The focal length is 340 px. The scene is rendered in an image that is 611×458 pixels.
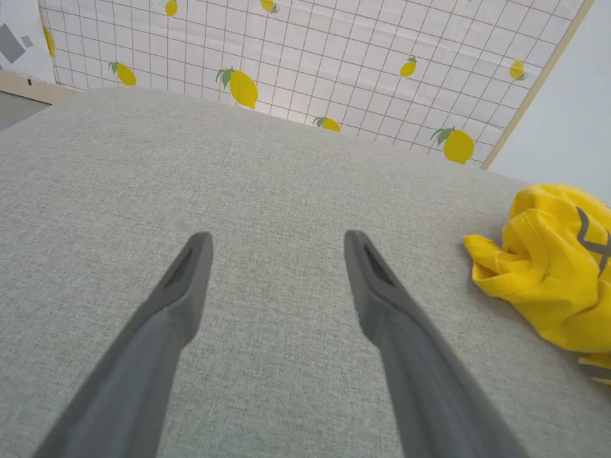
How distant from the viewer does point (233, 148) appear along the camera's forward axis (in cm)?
32.8

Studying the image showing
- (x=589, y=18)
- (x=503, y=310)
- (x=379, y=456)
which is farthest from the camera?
(x=589, y=18)

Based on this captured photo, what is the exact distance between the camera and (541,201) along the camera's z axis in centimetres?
24.9

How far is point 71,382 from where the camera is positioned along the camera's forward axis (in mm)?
142

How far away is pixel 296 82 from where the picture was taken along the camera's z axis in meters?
0.856

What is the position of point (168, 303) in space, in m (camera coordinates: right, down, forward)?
(-0.034, 0.018, 0.081)

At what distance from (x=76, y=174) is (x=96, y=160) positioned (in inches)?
0.98

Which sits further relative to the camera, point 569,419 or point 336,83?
point 336,83

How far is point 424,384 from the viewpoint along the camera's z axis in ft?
0.237

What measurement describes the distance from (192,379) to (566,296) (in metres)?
0.217

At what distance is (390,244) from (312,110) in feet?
2.329

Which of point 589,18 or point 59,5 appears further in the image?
point 589,18

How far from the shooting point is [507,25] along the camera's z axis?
0.744 meters

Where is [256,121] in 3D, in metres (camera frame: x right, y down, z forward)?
(-0.058, -0.128, 0.393)

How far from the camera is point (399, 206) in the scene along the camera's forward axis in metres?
0.312

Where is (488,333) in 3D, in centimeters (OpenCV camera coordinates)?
(11.3, 6.5, 22.5)

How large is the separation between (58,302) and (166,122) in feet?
0.775

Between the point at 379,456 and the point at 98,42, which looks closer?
the point at 379,456

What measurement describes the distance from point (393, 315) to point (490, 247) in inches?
7.98

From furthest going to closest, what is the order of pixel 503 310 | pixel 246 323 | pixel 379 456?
1. pixel 503 310
2. pixel 246 323
3. pixel 379 456

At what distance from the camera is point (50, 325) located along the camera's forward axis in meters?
0.158

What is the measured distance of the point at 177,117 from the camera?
0.362 m

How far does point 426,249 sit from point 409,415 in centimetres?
21.4
